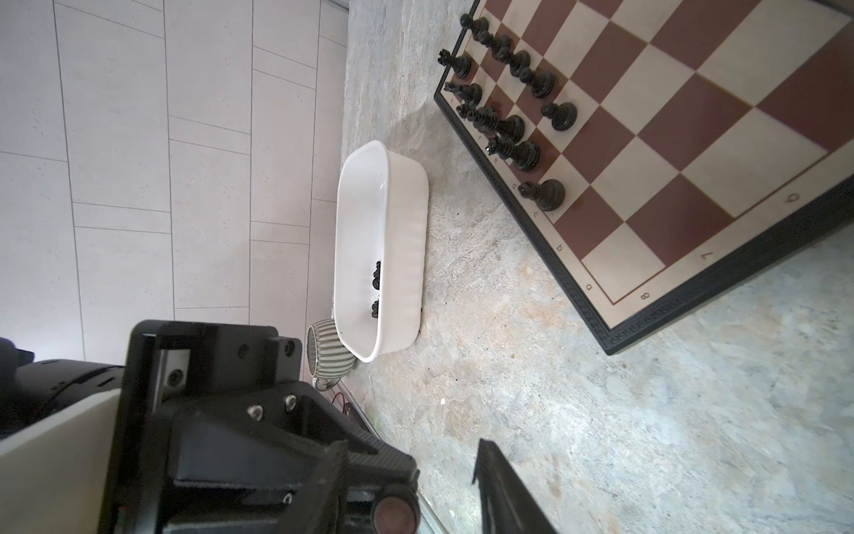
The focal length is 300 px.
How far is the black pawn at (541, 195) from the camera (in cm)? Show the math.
True size ≈ 2.6 cm
Endpoints: (523, 197), (564, 193)
Apparent size = √((564 - 523)² + (197 - 193)²) = 41 px
Depth = focal length · true size / apparent size = 300 · 2.6 / 41 = 19.0 cm
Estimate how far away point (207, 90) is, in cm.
55.8
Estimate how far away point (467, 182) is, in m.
0.307
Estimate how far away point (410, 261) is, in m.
0.348
